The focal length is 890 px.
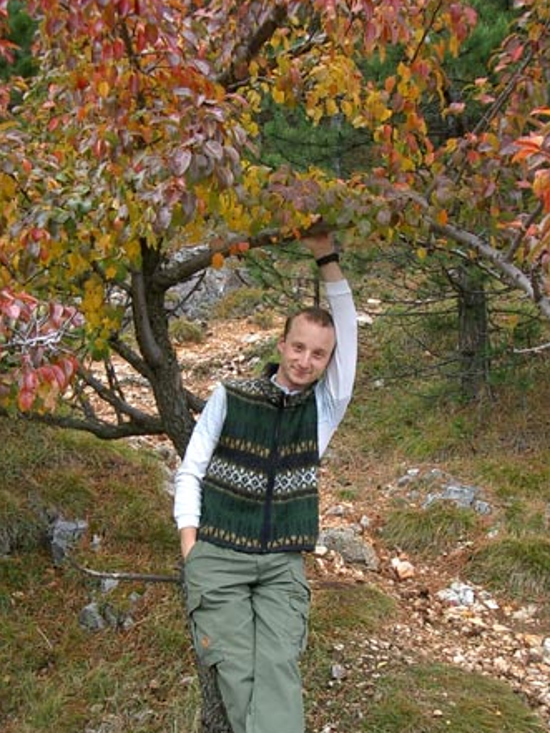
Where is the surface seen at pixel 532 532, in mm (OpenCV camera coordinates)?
(1335, 862, 4629)

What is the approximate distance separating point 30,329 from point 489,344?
14.3 feet

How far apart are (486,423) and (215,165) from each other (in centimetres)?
426

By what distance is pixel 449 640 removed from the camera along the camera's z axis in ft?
12.6

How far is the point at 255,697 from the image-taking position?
8.30 ft

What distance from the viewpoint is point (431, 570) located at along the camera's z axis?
4552 mm

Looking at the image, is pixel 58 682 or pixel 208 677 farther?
pixel 58 682

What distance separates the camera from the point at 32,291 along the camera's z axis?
2.73 m

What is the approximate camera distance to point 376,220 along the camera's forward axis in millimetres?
2472

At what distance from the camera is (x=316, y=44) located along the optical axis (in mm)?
3028

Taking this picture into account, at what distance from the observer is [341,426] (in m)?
6.33

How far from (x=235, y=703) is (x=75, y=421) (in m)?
1.12

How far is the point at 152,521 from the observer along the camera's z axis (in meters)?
4.44

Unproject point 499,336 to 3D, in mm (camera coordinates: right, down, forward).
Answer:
(1576, -209, 6317)

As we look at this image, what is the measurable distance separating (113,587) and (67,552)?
32 centimetres

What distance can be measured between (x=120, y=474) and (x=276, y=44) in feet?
8.32

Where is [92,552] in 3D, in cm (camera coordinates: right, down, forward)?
(-87, 89, 422)

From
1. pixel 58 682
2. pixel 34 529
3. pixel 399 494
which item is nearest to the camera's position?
pixel 58 682

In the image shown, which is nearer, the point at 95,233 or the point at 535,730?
the point at 95,233

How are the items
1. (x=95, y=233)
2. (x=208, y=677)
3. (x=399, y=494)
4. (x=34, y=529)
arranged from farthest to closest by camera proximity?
1. (x=399, y=494)
2. (x=34, y=529)
3. (x=208, y=677)
4. (x=95, y=233)

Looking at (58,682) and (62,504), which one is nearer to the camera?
(58,682)

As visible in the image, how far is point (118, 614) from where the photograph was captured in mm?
3913

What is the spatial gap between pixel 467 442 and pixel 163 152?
157 inches
